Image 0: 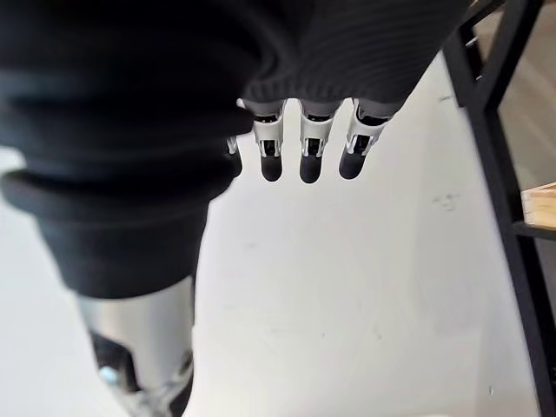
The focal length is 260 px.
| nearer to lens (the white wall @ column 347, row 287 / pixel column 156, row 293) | pixel column 156, row 293 |
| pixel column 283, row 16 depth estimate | 0.059 m |
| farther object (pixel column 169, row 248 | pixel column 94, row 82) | pixel column 169, row 248 |
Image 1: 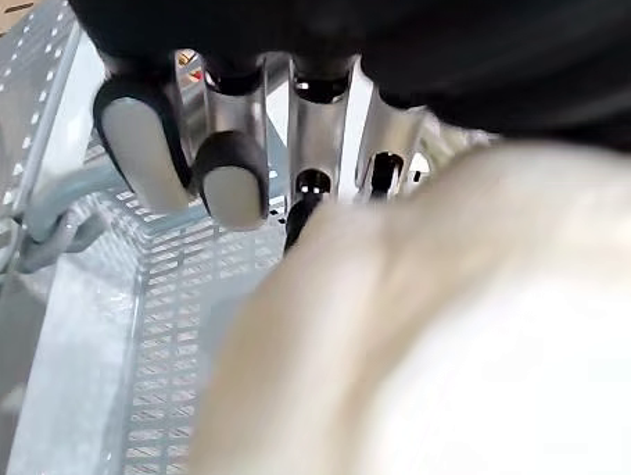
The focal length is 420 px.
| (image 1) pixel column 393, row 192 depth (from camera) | 0.089 m |
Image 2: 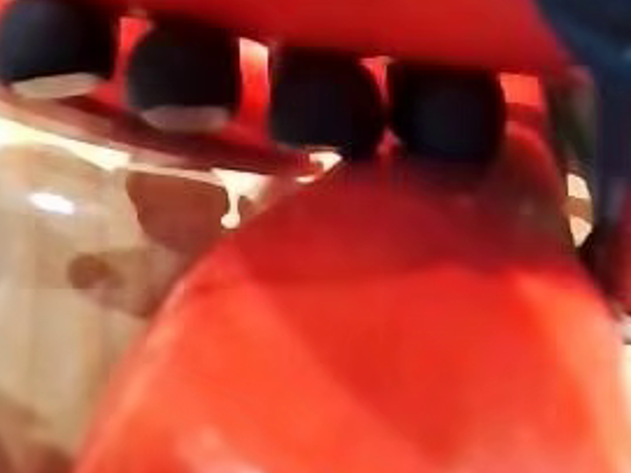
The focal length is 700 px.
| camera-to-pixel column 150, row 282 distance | 0.140 m |
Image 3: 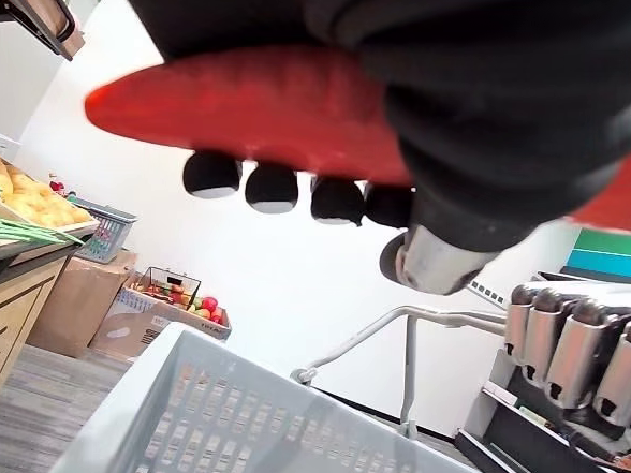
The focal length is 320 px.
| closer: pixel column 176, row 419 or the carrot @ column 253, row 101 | the carrot @ column 253, row 101 |
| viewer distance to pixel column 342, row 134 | 0.081 m |
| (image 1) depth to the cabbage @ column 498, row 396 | 0.054 m |
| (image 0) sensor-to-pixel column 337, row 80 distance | 0.074 m |
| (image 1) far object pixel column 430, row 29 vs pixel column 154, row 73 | pixel column 154, row 73 |
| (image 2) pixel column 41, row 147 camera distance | 0.159 m |
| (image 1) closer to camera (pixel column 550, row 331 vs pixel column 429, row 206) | pixel column 429, row 206 |
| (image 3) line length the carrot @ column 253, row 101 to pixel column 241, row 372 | 0.256 m |
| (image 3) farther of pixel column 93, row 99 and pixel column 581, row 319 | pixel column 581, row 319 |
